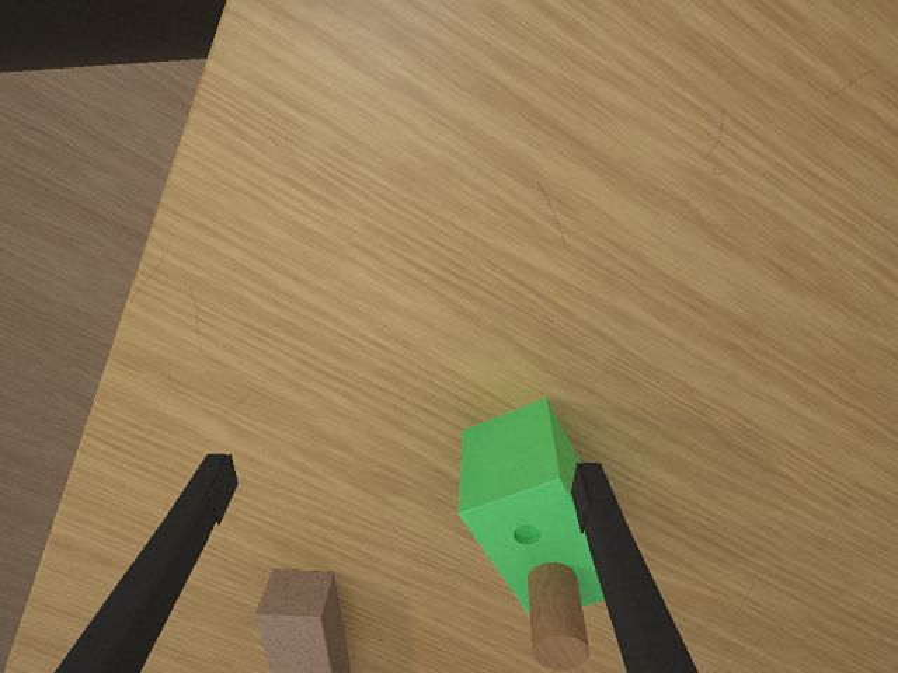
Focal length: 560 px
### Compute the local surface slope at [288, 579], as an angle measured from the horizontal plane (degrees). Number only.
90

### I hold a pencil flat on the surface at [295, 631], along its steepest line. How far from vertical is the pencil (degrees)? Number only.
90

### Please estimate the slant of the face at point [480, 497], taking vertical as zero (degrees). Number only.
0

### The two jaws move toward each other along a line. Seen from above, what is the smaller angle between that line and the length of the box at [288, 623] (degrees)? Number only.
87

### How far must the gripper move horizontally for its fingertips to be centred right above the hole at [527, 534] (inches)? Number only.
5

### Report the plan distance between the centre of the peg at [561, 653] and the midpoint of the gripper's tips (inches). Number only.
6

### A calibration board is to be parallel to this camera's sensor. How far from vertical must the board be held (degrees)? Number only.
62

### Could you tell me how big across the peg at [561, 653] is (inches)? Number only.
1

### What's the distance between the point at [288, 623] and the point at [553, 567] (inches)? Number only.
8

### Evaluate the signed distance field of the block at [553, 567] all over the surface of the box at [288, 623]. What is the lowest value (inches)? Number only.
5

